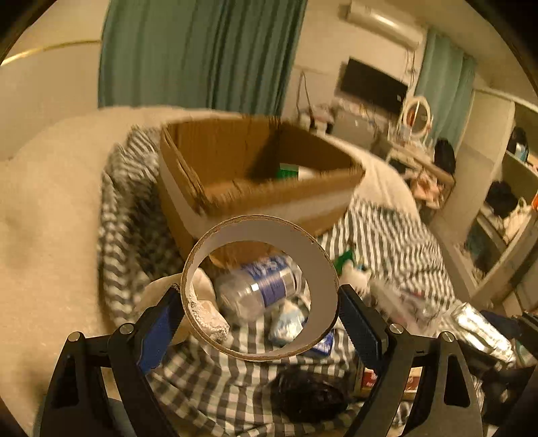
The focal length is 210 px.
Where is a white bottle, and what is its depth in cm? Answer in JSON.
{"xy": [251, 288], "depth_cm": 21.0}
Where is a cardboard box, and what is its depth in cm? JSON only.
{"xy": [219, 166], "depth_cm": 40.1}
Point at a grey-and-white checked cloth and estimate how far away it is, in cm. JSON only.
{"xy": [215, 390], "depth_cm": 15.5}
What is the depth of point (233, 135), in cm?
37.3
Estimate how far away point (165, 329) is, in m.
0.080
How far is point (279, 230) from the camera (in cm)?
12.3
